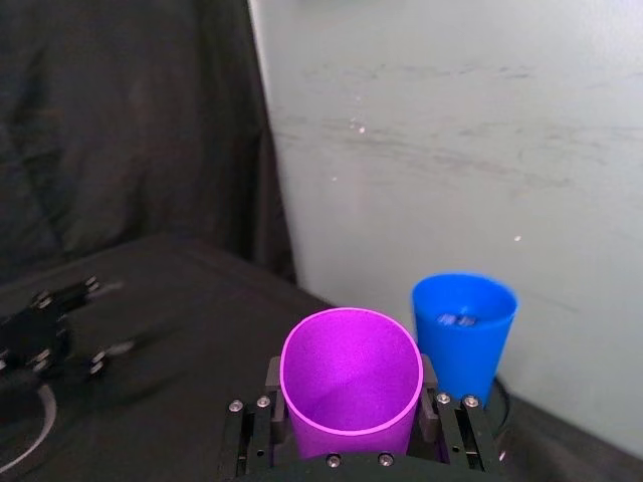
* **nearest to cam (the blue cup at pixel (464, 336)|the purple cup at pixel (351, 386)):** purple cup
* **the surface at (362, 212) depth (cm):** 85
* **the surface at (426, 247) range from camera (cm):** 76
* **depth order the surface at (394, 368) vs the surface at (195, 372) - farther:** surface at (195, 372)
